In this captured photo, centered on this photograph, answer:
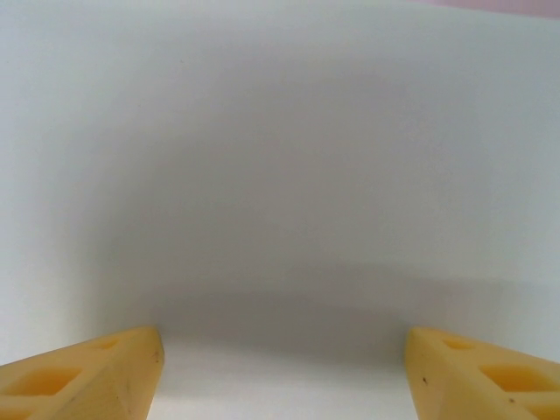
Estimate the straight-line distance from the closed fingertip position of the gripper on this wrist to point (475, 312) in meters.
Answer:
0.054

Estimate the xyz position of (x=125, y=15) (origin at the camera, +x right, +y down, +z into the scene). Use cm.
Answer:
(-3.4, -4.3, 7.4)

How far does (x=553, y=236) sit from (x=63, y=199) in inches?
4.92

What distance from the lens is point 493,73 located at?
0.080 m

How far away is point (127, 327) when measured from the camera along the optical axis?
0.090 metres

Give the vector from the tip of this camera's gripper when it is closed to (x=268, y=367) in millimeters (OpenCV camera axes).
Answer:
(-4, 7, 1)

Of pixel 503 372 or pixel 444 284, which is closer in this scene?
pixel 503 372

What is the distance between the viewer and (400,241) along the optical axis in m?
0.088

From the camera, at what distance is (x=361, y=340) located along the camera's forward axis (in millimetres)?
94

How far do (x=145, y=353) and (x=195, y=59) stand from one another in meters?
0.072

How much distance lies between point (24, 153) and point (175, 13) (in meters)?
0.048

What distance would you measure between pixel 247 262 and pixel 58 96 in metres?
0.058

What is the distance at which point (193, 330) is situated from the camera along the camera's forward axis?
0.091 metres

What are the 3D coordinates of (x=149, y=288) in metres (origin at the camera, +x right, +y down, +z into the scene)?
(-0.034, 0.019, 0.088)

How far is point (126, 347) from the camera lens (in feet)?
0.255

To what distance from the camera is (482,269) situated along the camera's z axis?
91mm

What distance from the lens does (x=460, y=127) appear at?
0.083m

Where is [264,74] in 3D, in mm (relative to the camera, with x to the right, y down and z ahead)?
(-4, -32, 78)

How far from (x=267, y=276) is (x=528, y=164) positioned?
0.071 meters

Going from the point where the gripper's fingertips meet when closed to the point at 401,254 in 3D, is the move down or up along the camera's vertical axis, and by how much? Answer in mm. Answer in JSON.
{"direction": "up", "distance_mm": 25}

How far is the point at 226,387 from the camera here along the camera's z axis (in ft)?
0.313

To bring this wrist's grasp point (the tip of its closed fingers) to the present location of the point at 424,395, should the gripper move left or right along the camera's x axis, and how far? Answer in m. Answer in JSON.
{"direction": "right", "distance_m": 0.034}

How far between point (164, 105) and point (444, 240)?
77mm
